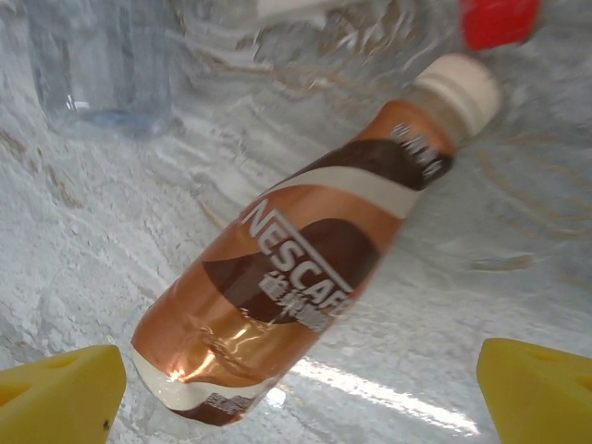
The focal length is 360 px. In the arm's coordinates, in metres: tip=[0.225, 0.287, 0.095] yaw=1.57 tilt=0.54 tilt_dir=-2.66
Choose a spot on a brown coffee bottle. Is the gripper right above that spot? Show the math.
Brown coffee bottle: at (277, 287)
Where the gripper would land: (326, 327)
Gap right in the image ≈ -0.013 m
Gap up in the image ≈ 0.015 m
Image right, in the arm's axes = (cos(yaw), sin(yaw)) = (cos(1.57), sin(1.57)) = (0.001, 1.000)
Image up, in the arm's axes = (-sin(yaw), cos(yaw)) = (-1.000, 0.001)
Move = gap right · image right + gap up · image up = -0.013 · (0.001, 1.000) + 0.015 · (-1.000, 0.001) = (-0.015, -0.013) m
Goal = tip + move = (0.225, 0.287) + (-0.015, -0.013) = (0.210, 0.274) m
Length of the move = √((-0.015)² + (-0.013)²) = 0.01985 m
Lined up (within 0.02 m)? 0.01985 < 0.02, so yes
